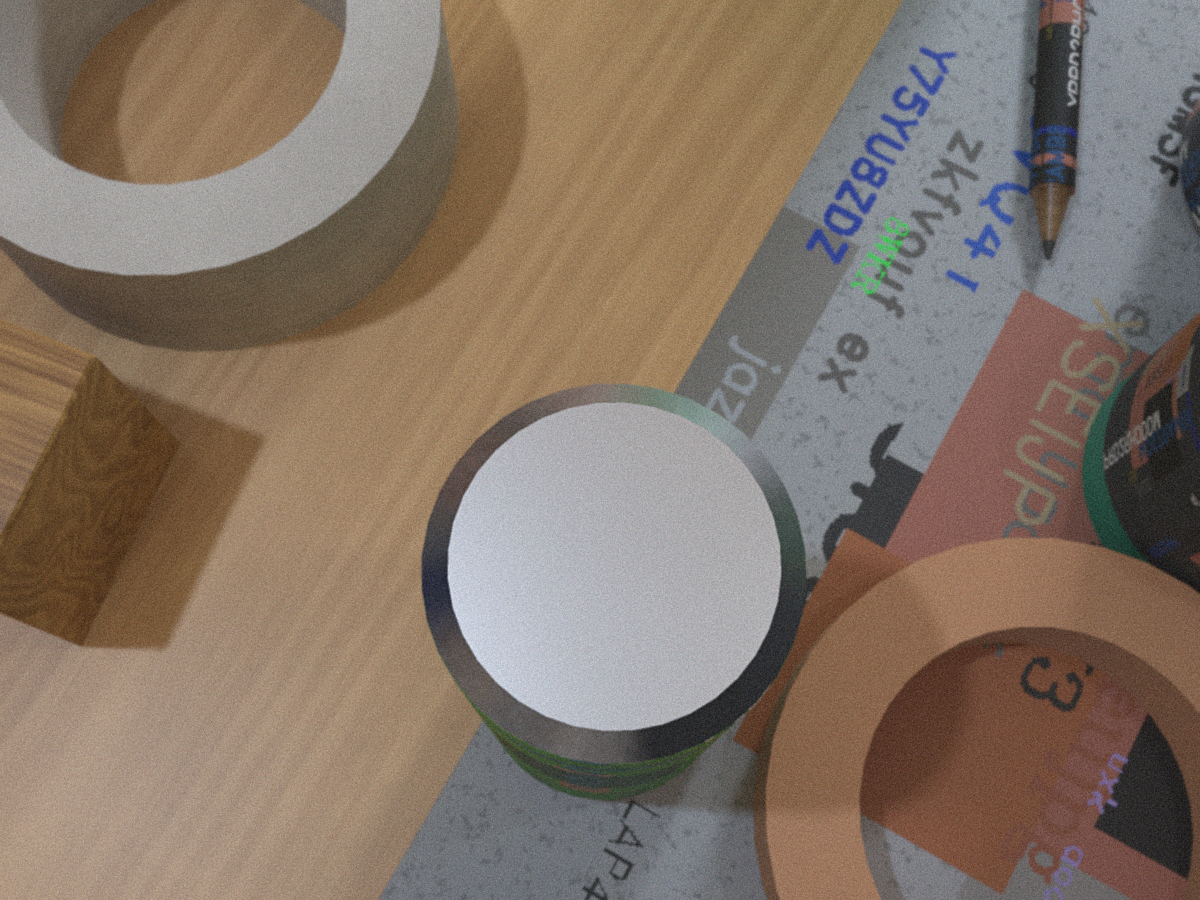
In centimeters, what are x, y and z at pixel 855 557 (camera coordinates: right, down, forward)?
(5.7, 2.4, 34.3)

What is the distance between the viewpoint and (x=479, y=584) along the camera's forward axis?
0.673 ft

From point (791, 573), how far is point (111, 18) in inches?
9.89

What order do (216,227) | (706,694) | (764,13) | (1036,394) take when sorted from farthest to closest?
(764,13) → (1036,394) → (216,227) → (706,694)

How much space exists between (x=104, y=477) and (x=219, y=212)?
0.059 meters

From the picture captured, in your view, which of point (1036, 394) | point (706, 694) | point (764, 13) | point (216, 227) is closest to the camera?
point (706, 694)

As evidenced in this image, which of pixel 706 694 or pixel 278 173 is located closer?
pixel 706 694

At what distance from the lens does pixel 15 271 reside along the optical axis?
1.177 ft

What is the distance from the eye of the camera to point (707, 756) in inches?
13.05

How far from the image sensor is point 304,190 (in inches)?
12.31

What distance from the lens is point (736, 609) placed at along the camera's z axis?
0.671ft

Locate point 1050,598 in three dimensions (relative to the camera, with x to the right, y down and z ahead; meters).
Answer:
(0.093, 0.031, 0.317)

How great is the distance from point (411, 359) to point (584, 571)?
15.9 centimetres

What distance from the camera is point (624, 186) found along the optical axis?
36.6cm

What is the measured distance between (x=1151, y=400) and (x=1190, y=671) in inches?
2.23

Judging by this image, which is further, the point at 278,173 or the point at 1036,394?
the point at 1036,394

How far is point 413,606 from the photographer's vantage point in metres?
0.339

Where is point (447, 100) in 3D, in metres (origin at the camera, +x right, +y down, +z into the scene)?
(-0.034, -0.079, 0.344)

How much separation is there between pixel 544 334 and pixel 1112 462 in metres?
0.129

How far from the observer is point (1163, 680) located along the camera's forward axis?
1.034 feet

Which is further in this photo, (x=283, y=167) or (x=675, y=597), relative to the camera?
(x=283, y=167)

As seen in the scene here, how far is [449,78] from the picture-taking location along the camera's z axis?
1.135ft

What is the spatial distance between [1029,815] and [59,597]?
0.687 feet
